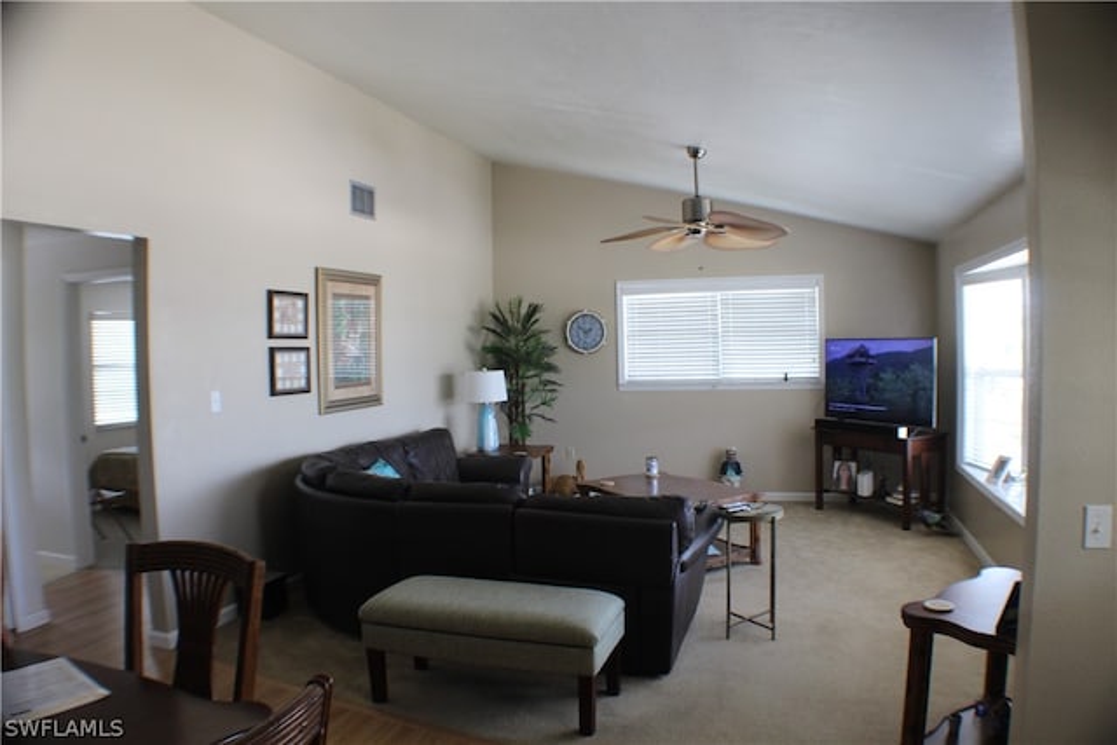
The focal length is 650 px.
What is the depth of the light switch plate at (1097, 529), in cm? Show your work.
Edge pixels: (1098, 504), (1097, 549)
True size ~ 11.1 cm
Apparent size = sqrt((1098 - 1097)**2 + (549 - 504)**2) = 45 px
Depth = focal length * true size / apparent size = 650 * 11.1 / 45 = 160.3 cm
